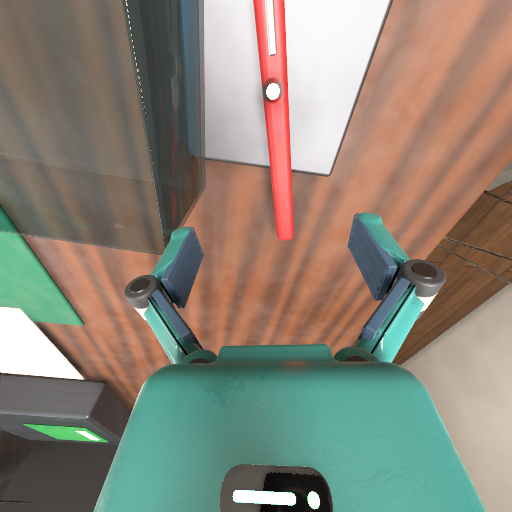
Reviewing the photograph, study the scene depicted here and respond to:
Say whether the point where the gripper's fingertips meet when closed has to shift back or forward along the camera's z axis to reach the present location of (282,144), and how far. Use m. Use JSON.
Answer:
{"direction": "forward", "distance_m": 0.070}

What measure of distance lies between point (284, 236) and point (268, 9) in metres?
0.195

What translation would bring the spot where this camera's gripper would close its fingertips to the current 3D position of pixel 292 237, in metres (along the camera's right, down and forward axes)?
(0.037, -0.012, 0.144)

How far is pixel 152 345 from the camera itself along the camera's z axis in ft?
1.718

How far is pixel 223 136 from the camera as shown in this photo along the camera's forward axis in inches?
8.51

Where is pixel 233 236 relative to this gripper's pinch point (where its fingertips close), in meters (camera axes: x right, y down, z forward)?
(-0.042, -0.015, 0.169)

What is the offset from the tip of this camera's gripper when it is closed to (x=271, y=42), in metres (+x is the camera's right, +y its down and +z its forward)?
(0.001, -0.147, 0.025)

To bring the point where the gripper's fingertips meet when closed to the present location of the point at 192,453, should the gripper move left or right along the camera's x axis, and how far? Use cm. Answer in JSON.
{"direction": "left", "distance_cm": 2.3}

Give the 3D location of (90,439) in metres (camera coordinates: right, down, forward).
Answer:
(-0.589, 0.653, 0.763)

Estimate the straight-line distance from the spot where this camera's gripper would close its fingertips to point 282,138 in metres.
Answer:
0.120

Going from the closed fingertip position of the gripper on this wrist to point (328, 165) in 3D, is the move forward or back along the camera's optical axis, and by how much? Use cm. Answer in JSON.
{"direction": "forward", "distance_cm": 9.6}

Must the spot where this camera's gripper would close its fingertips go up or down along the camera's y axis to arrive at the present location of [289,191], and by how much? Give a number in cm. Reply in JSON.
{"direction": "up", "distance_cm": 5.9}

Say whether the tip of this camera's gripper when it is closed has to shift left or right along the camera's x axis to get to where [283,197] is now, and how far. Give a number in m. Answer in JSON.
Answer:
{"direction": "right", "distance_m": 0.021}

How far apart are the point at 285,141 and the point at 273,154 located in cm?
1.6

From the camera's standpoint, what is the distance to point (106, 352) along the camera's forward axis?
1.824 feet

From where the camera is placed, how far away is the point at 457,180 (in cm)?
24.4

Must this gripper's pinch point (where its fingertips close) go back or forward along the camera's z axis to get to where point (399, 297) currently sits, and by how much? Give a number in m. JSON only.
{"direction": "back", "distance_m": 0.057}

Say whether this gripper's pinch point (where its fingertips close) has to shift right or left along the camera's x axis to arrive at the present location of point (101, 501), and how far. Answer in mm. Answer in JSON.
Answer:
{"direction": "left", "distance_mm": 39}

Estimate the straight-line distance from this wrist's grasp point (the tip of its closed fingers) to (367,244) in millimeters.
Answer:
54

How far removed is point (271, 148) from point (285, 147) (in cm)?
1.4
